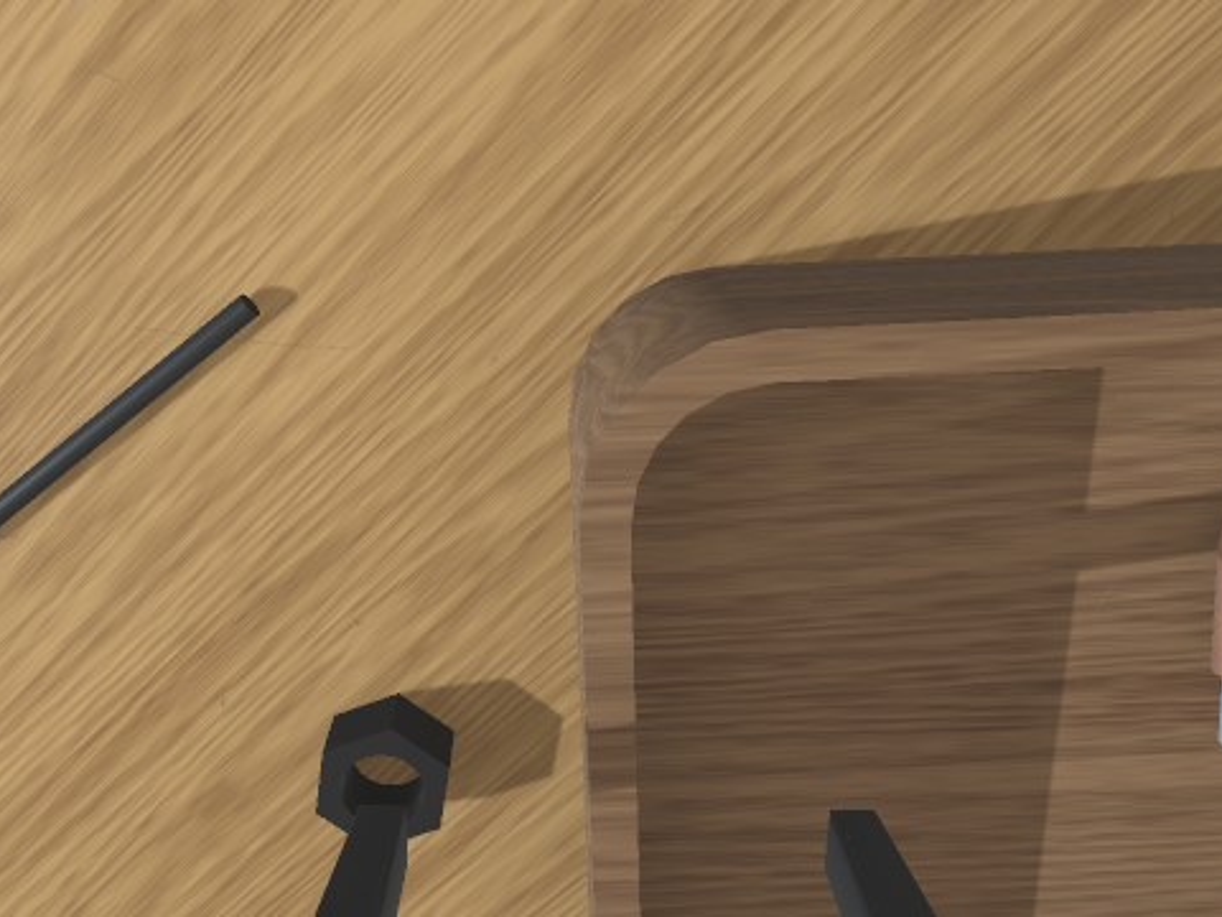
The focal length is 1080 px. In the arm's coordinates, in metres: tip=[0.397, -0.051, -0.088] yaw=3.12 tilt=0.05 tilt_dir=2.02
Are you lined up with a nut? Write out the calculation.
Nut: at (385, 734)
Spot straight below the gripper: (612, 790)
Error right in the picture ≈ -0.043 m
Error up in the picture ≈ -0.016 m (as if seen from straight overhead; perspective puts the point's pixel above the landing spot)
Picture right, in the arm's axes = (cos(yaw), sin(yaw)) = (cos(3.12), sin(3.12)) = (-1.000, 0.022)
Picture up, in the arm's axes = (-sin(yaw), cos(yaw)) = (-0.022, -1.000)
Move = error right × picture right + error up × picture up = -0.043 × (-1.000, 0.022) + (-0.016) × (-0.022, -1.000) = (0.043, 0.015) m
Target = tip + move = (0.397, -0.051) + (0.043, 0.015) = (0.440, -0.036) m
Length of the move = √(0.043² + 0.015²) = 0.046 m
Lined up (within 0.02 m)? 0.046 ≥ 0.02, so no
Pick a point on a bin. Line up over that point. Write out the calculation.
Bin: at (981, 582)
Spot straight below the gripper: (612, 790)
Error right in the picture ≈ 0.078 m
Error up in the picture ≈ 0.013 m
Picture right, in the arm's axes = (cos(yaw), sin(yaw)) = (cos(3.12), sin(3.12)) = (-1.000, 0.022)
Picture up, in the arm's axes = (-sin(yaw), cos(yaw)) = (-0.022, -1.000)
Move = error right × picture right + error up × picture up = 0.078 × (-1.000, 0.022) + 0.013 × (-0.022, -1.000) = (-0.078, -0.011) m
Target = tip + move = (0.397, -0.051) + (-0.078, -0.011) = (0.319, -0.062) m
Length of the move = √((-0.078)² + (-0.011)²) = 0.079 m
Lined up to begin with (within 0.02 m)? 0.079 ≥ 0.02, so no
